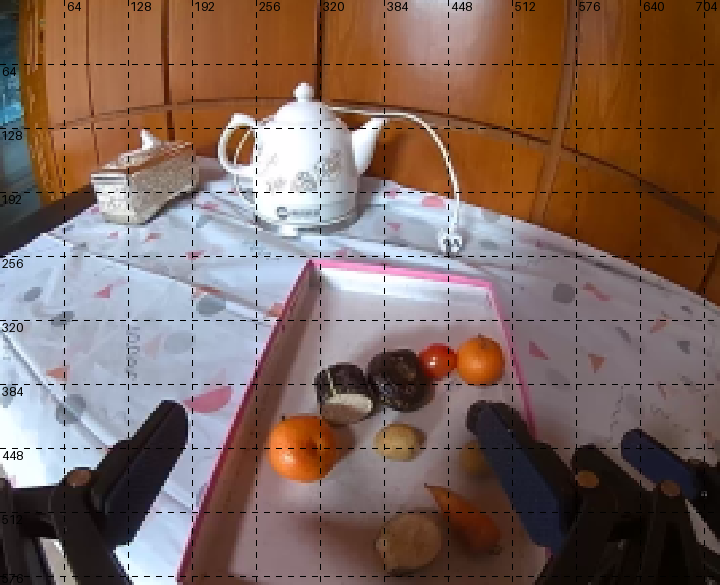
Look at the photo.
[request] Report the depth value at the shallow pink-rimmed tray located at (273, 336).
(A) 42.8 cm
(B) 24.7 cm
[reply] (B) 24.7 cm
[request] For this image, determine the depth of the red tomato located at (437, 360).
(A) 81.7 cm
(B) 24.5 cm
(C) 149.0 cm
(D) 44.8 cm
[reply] (B) 24.5 cm
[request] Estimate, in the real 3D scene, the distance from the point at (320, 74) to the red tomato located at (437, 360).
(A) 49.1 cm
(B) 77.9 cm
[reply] (A) 49.1 cm
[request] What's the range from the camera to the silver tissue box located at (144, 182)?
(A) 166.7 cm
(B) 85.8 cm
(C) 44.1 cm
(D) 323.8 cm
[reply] (C) 44.1 cm
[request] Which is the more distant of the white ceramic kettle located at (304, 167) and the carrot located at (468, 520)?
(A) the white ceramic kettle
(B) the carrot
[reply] (A) the white ceramic kettle
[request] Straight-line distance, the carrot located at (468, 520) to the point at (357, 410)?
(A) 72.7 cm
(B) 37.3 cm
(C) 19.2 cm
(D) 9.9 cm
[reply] (D) 9.9 cm
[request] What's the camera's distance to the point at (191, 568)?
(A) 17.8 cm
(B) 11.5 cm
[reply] (B) 11.5 cm
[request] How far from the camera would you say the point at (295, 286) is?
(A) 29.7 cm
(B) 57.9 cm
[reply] (A) 29.7 cm
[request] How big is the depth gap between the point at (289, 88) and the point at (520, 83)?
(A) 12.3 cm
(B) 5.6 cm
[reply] (A) 12.3 cm
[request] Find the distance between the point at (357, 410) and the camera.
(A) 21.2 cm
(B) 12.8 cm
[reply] (A) 21.2 cm
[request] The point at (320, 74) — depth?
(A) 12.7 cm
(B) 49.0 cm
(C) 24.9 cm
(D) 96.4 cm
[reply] (B) 49.0 cm
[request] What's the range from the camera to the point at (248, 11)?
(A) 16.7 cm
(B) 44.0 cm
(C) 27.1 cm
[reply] (B) 44.0 cm
